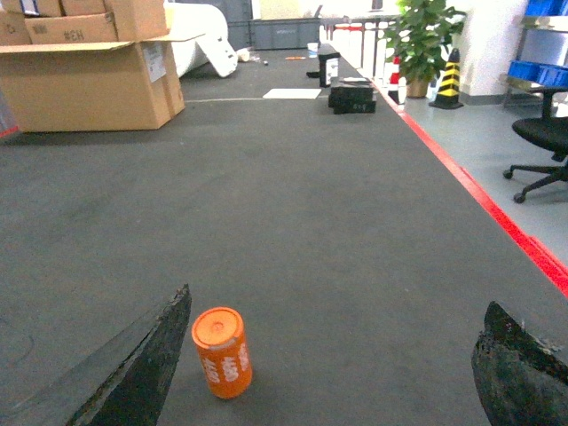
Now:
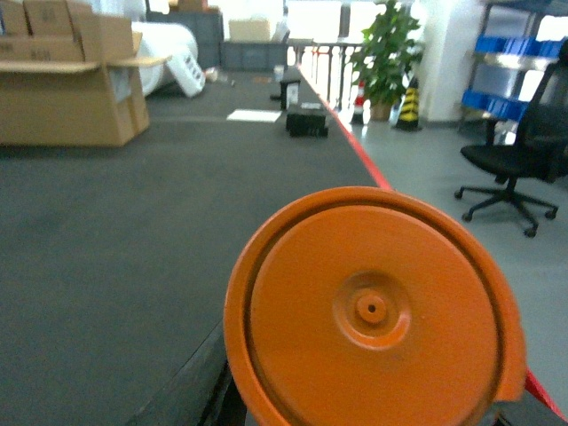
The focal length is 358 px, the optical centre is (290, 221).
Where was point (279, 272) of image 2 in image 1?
moved
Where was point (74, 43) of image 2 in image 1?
[106, 22]
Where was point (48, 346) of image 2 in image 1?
[94, 348]
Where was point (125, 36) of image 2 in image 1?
[158, 12]
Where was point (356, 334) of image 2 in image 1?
out of view
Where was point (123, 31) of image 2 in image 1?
[156, 6]
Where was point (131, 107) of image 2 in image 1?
[166, 87]
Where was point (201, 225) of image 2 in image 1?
[249, 210]
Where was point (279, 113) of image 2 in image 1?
[318, 90]
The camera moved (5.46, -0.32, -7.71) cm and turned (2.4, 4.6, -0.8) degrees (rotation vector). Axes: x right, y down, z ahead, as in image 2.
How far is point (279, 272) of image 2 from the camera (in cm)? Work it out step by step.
Match in image 1: it moved, so can't triangulate
Estimated depth ~ 6.8 cm
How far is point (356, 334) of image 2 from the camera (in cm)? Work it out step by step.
Match in image 1: out of view, so can't triangulate
Estimated depth ~ 6.7 cm
